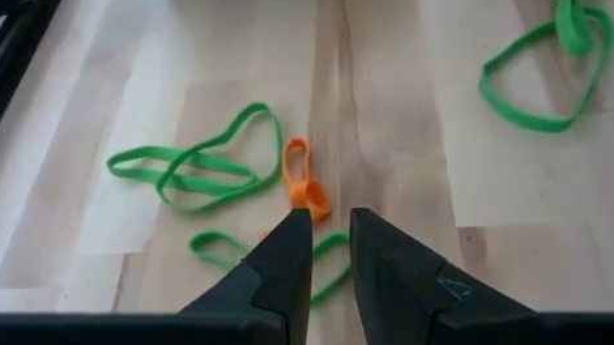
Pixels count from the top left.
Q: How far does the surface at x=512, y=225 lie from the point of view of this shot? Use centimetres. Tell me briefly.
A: The estimated depth of the surface at x=512, y=225 from the camera is 15.6cm.
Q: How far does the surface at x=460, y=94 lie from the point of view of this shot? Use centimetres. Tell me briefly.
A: The estimated depth of the surface at x=460, y=94 from the camera is 18.8cm.
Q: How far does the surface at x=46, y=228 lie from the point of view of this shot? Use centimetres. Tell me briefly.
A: The estimated depth of the surface at x=46, y=228 from the camera is 21.3cm.
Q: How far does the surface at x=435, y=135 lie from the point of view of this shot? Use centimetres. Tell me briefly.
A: The estimated depth of the surface at x=435, y=135 from the camera is 18.2cm.
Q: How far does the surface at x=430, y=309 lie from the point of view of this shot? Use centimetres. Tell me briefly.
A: The estimated depth of the surface at x=430, y=309 from the camera is 6.1cm.
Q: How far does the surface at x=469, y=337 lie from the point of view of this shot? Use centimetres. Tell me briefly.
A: The estimated depth of the surface at x=469, y=337 from the camera is 5.0cm.
